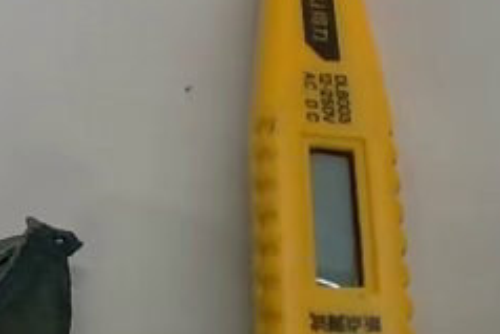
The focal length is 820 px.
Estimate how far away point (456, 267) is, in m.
0.10
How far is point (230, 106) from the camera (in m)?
0.11
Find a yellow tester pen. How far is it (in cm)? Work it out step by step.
Location: (330, 257)
Endpoints: (252, 196), (397, 192)
Span in the image = sqrt((397 - 252)^2 + (196 - 192)^2) = 145 px
Real span: about 1.7 cm
Depth = focal length * real span / span in the image = 820 * 1.7 / 145 = 9.6 cm
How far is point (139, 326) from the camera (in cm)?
9.7
